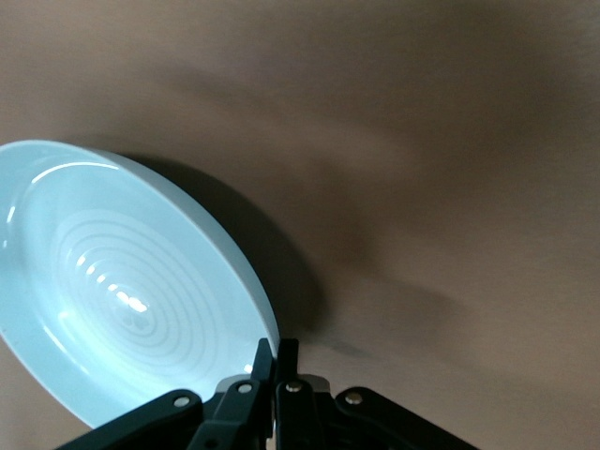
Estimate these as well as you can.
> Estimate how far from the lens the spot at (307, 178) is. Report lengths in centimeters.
13.0 centimeters
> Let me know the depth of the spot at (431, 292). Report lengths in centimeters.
13.0 centimeters
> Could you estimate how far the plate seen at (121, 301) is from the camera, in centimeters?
19.0 centimeters
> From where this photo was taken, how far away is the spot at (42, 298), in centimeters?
20.3 centimeters
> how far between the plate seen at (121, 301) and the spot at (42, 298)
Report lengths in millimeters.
53 millimeters
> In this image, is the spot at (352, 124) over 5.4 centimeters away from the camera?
Yes
